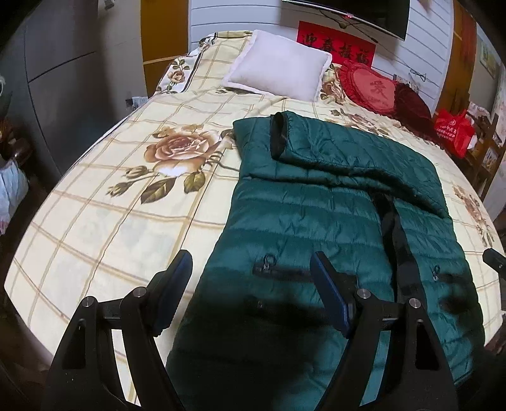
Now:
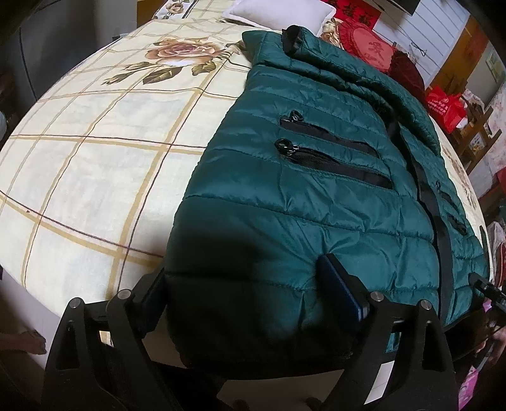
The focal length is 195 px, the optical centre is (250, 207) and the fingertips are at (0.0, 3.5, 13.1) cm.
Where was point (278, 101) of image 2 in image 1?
[255, 240]
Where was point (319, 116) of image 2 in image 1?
[297, 248]
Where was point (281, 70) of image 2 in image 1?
[266, 184]
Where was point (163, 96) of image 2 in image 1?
[157, 225]
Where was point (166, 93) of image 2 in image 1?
[160, 220]
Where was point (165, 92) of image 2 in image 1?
[159, 218]
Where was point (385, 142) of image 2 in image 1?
[371, 254]
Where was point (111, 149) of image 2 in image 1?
[121, 283]
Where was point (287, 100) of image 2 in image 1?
[265, 235]
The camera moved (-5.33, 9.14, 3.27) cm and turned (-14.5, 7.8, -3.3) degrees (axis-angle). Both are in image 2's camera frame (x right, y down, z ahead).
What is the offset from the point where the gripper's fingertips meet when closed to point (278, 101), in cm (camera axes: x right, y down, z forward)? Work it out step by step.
Same point in image 1: (255, 240)
Lens distortion: too large to triangulate
Estimated depth ≈ 17.7 cm
Right of the camera ≈ 2.9 cm
Down from the camera ≈ -10.9 cm
Offset = (right, down, depth) − fingertips = (2.9, -10.9, 17.7) − (0.0, 3.5, 13.1) = (2.9, -14.4, 4.6) cm
Between the fingers? no
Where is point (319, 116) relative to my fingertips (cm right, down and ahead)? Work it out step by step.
Same point in image 1: (297, 248)
Lens distortion: too large to triangulate
Estimated depth ≈ 18.1 cm
Right of the camera ≈ 7.3 cm
Down from the camera ≈ -9.6 cm
Offset = (right, down, depth) − fingertips = (7.3, -9.6, 18.1) − (0.0, 3.5, 13.1) = (7.3, -13.1, 5.0) cm
Between the fingers? no
